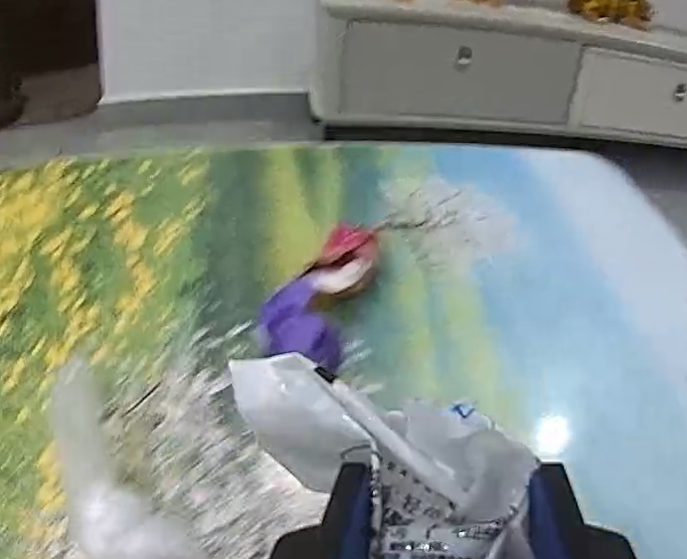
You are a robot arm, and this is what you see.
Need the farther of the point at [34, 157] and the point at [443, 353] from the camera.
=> the point at [34, 157]
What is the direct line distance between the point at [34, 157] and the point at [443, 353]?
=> 1583 mm
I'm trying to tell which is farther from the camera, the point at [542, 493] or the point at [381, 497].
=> the point at [381, 497]
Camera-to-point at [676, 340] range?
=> 329 mm
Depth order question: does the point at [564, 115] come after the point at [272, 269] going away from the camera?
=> yes
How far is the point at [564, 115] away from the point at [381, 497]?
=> 1533 mm
